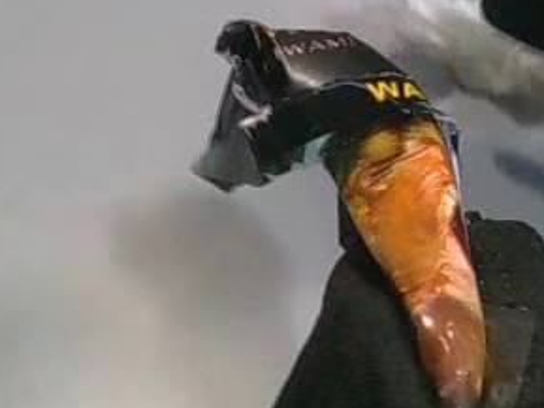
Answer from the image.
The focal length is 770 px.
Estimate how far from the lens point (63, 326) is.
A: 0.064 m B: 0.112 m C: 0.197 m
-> C
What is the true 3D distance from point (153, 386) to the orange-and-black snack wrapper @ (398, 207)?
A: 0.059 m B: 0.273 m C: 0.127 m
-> C
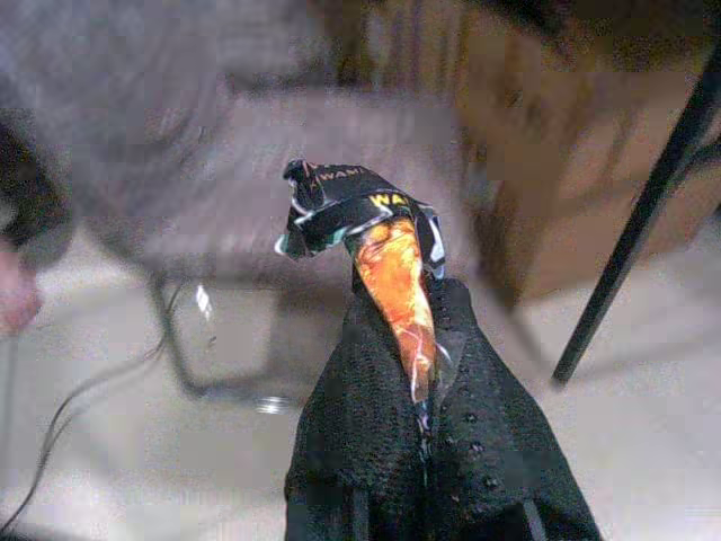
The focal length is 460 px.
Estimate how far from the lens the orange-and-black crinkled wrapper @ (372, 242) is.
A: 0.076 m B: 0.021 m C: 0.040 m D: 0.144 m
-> A
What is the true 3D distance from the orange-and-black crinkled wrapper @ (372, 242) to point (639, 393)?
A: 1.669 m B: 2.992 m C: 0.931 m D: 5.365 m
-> C
